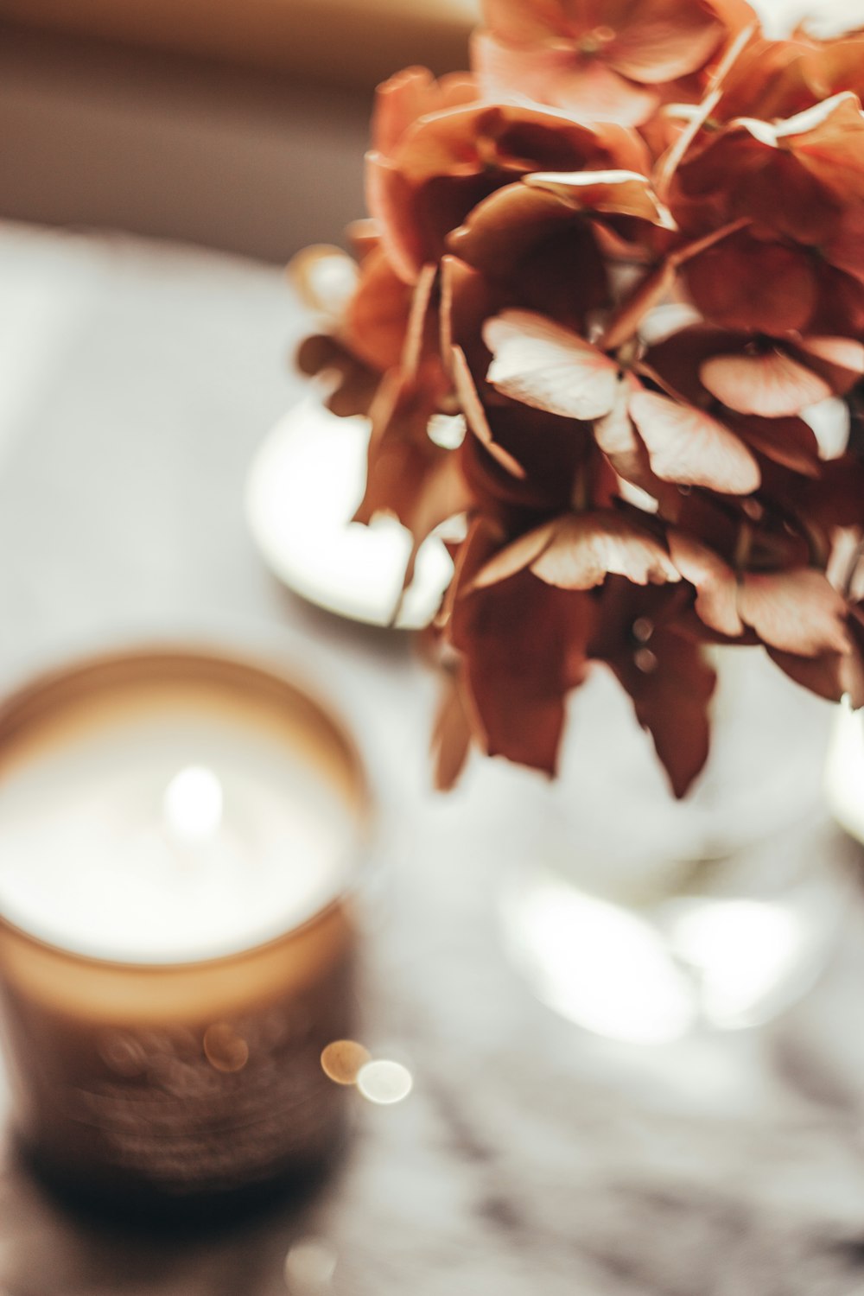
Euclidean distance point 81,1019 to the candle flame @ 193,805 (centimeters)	5.7
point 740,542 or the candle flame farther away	candle flame
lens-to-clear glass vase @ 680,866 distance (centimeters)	44.1
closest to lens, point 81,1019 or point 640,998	point 81,1019
